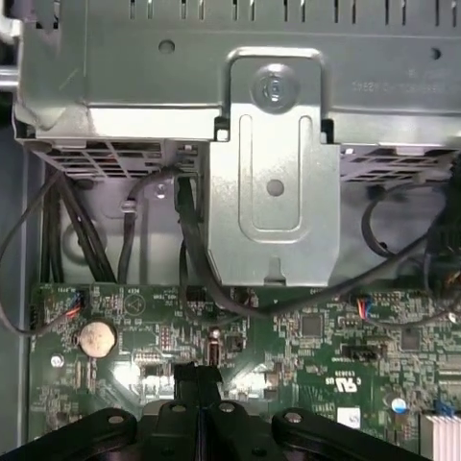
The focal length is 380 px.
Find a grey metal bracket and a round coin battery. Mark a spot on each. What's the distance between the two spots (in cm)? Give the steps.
Grey metal bracket: at (276, 173), depth ≈ 14.0 cm
Round coin battery: at (98, 337), depth ≈ 21.4 cm
Difference across the image ≈ 11.4 cm
Depth difference = 21.4 - 14.0 = 7.4 cm
Total distance = √(difference across the image² + depth difference²) = √(11.4² + 7.4²) = 13.6 cm
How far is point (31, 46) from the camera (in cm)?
13.2
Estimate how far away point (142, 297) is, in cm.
22.1
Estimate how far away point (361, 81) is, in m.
0.14
